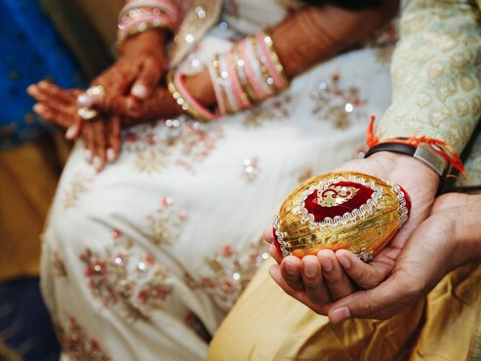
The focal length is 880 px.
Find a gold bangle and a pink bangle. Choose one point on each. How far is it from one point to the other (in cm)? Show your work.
Gold bangle: at (274, 54), depth ≈ 91.4 cm
Pink bangle: at (251, 70), depth ≈ 91.2 cm
Difference across the image ≈ 3.0 cm
Depth difference = 91.4 - 91.2 = 0.2 cm
Distance = √(difference across the image² + depth difference²) = √(3.0² + 0.2²) = 3.0 cm
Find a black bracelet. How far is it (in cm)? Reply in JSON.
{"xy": [402, 151], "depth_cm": 72.5}
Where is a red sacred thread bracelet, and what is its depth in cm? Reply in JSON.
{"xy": [418, 140], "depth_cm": 72.4}
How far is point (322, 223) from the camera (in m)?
0.638
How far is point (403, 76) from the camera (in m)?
0.778
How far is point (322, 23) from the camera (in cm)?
90.2
